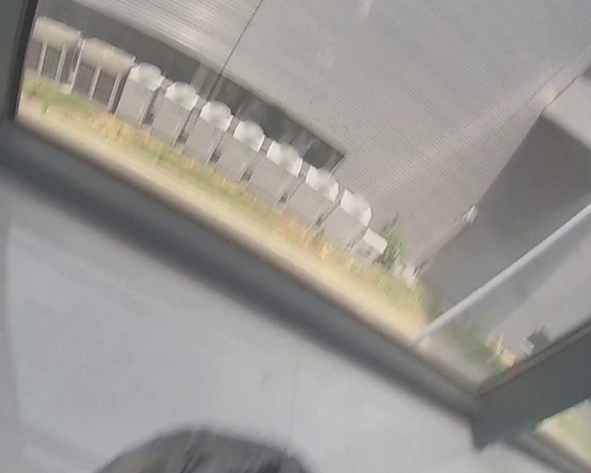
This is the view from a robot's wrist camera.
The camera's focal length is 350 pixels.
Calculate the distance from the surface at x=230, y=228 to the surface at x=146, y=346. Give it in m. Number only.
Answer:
0.321
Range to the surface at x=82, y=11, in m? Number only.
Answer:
0.586
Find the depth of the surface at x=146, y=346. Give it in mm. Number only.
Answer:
526
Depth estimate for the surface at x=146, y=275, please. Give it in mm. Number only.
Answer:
625
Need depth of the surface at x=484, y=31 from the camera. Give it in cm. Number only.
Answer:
59.7
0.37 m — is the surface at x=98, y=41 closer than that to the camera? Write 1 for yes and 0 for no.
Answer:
0
